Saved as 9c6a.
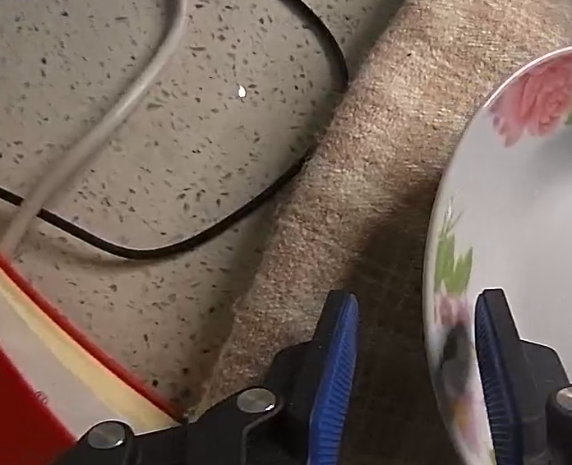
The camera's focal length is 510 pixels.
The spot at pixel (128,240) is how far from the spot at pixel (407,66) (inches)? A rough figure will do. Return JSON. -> {"result_in": 4}
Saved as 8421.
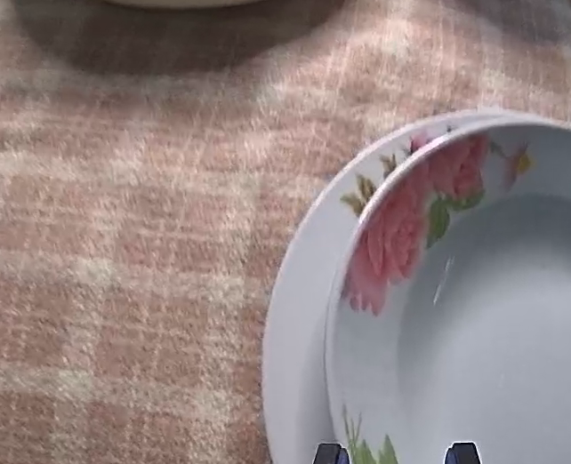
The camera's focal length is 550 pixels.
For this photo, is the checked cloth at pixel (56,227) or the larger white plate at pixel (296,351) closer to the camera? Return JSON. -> {"result": "larger white plate"}
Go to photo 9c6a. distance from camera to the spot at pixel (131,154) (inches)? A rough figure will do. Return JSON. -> {"result_in": 7}
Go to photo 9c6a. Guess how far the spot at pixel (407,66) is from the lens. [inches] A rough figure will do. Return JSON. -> {"result_in": 6}
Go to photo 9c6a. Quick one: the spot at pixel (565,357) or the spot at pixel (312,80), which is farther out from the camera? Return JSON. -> {"result": "spot at pixel (312,80)"}
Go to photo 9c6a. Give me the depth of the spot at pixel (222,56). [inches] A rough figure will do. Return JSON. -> {"result_in": 7}
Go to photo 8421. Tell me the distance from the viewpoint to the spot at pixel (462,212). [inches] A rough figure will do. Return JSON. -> {"result_in": 7}
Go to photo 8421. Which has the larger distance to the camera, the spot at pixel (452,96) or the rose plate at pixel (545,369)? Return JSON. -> {"result": "spot at pixel (452,96)"}
